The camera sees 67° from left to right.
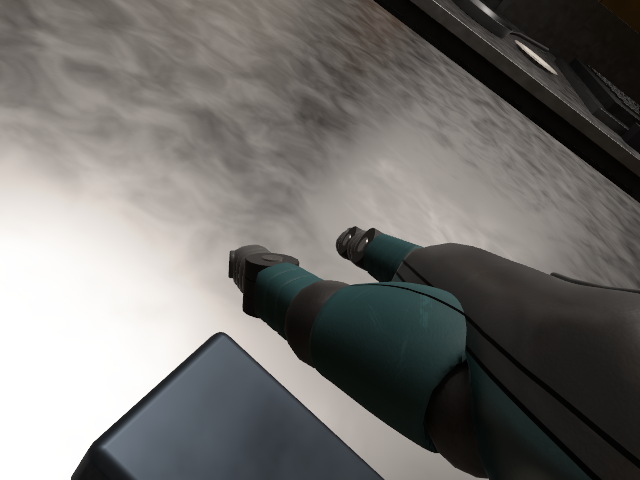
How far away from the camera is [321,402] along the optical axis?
30.9cm

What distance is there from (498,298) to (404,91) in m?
0.852

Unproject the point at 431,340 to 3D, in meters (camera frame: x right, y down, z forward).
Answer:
(0.020, 0.018, 0.089)

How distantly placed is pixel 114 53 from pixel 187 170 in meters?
0.155

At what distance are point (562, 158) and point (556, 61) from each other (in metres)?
2.139

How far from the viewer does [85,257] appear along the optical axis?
0.944 ft

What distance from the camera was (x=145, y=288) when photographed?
0.296 metres

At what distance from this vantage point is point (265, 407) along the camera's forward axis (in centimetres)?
23.7

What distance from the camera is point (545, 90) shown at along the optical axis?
191.8cm

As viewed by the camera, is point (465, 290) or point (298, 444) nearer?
point (465, 290)

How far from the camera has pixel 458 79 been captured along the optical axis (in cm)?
121.3

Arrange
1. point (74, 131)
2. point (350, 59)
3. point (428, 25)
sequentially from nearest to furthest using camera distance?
point (74, 131)
point (350, 59)
point (428, 25)

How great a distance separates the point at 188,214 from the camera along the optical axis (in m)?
0.360

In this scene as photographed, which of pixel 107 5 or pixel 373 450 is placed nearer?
pixel 373 450

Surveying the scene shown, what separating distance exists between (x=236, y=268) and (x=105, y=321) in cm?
14.0

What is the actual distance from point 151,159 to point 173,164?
0.69 inches

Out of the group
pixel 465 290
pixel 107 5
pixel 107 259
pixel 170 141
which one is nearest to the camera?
pixel 465 290

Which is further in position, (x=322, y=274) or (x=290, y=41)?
(x=290, y=41)

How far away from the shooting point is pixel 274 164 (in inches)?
18.59

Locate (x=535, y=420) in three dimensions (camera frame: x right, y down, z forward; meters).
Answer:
(0.028, 0.024, 0.064)

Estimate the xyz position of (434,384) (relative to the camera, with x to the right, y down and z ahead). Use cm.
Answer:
(2.0, 2.5, 8.6)

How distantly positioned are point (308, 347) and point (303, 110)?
511mm

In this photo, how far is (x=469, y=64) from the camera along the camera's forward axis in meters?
2.074
